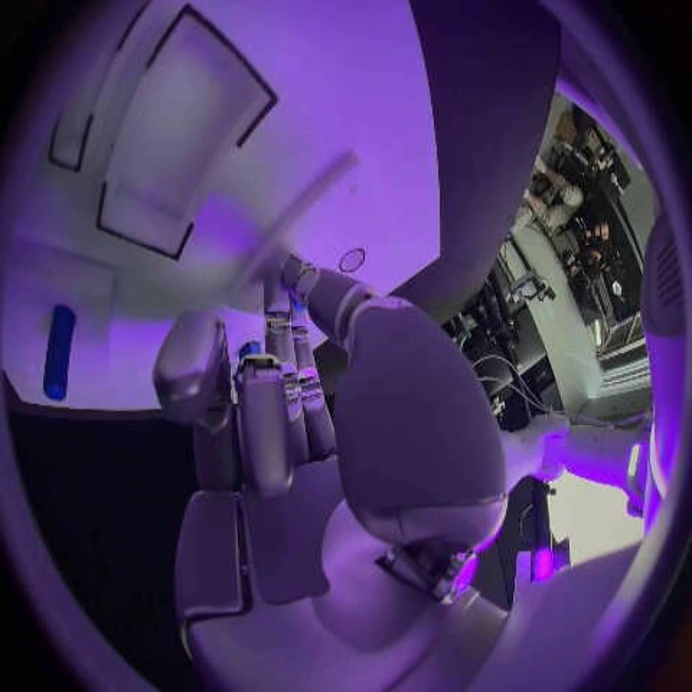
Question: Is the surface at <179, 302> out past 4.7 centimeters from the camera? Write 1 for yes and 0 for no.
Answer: 1

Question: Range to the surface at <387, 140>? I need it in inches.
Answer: 3.2 inches.

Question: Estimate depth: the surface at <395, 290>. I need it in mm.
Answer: 230 millimeters.

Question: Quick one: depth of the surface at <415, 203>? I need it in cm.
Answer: 12.6 centimeters.

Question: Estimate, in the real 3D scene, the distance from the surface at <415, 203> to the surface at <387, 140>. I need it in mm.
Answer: 56 millimeters.

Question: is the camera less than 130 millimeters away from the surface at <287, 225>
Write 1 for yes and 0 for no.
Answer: 1

